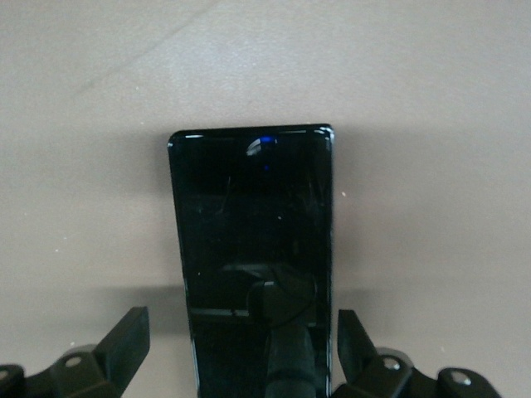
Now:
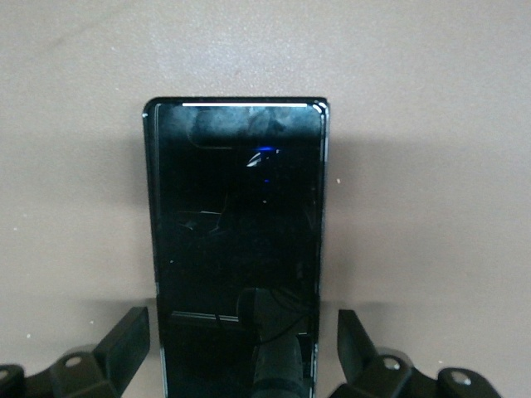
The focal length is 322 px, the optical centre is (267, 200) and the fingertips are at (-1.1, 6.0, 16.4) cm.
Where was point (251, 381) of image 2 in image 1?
[266, 372]
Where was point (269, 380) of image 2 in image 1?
[281, 371]
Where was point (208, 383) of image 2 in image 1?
[232, 375]
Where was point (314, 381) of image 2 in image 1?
[330, 369]
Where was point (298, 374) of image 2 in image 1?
[310, 364]
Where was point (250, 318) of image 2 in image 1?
[259, 313]
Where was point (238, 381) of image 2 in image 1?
[255, 371]
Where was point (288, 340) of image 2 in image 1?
[298, 331]
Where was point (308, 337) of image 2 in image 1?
[318, 327]
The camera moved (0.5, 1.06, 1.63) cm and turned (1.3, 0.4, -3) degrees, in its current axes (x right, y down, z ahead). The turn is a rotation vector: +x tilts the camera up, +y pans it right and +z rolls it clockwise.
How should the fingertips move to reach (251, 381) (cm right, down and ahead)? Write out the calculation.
Same point in image 1: (266, 372)
Lens distortion: small
Without the rotation = (266, 372) rotated by (-1.3, -0.4, 3) degrees = (254, 381)
Disparity in x = 254 - 251 = 3 px, too small to triangulate
Estimated depth: about 14.8 cm
Right of the camera = (x - centre x) * depth / focal length = (251 - 267) * 14.8 / 322 = -0.7 cm
Down from the camera = (y - centre y) * depth / focal length = (381 - 200) * 14.8 / 322 = 8.3 cm
Offset = (right, down, depth) - fingertips = (-0.7, 8.3, 14.8) - (-1.1, 6.0, 16.4) = (0.4, 2.3, -1.6) cm
Would closing now pinch that exact spot? no
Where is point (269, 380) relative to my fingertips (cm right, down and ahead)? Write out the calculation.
Same point in image 1: (281, 371)
Lens distortion: small
Without the rotation = (281, 371) rotated by (-1.3, -0.4, 3) degrees = (270, 381)
Disparity in x = 270 - 269 = 1 px, too small to triangulate
Estimated depth: about 14.7 cm
Right of the camera = (x - centre x) * depth / focal length = (269 - 267) * 14.7 / 322 = 0.1 cm
Down from the camera = (y - centre y) * depth / focal length = (380 - 200) * 14.7 / 322 = 8.2 cm
Offset = (right, down, depth) - fingertips = (0.1, 8.2, 14.7) - (-1.1, 6.0, 16.4) = (1.2, 2.2, -1.7) cm
Would closing now pinch that exact spot? no
